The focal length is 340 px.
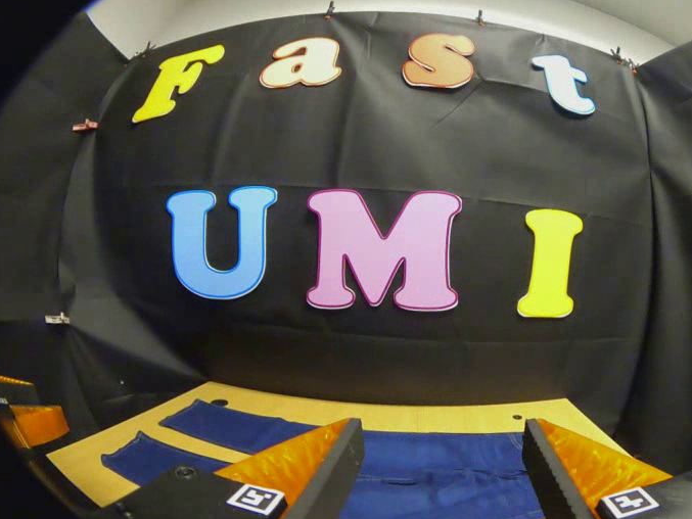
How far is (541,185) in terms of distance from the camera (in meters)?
0.726

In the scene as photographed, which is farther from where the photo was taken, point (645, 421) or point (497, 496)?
point (645, 421)

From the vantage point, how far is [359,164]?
2.590 feet

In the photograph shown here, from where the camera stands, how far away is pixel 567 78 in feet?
2.376

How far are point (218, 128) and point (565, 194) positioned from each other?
3.274ft

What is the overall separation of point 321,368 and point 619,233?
0.961 metres

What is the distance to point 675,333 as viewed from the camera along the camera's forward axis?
1.912ft

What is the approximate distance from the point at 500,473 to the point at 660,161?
3.826ft

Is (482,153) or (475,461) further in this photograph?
(482,153)

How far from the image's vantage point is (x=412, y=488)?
16.70 inches

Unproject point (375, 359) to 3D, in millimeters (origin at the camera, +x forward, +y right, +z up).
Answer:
(808, 68, -290)

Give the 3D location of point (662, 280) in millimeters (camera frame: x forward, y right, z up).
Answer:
(649, 952, -60)

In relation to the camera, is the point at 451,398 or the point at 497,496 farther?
the point at 451,398

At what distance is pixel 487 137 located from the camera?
0.748m

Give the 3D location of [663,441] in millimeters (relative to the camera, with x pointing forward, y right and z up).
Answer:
(488, 931, -664)

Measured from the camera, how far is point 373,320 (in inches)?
31.57

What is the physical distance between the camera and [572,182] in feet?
2.348

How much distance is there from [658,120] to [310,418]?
1.572 meters

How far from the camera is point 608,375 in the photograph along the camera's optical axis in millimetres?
705

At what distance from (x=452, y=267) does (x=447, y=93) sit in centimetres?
54.8

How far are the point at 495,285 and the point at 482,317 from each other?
9.8 centimetres
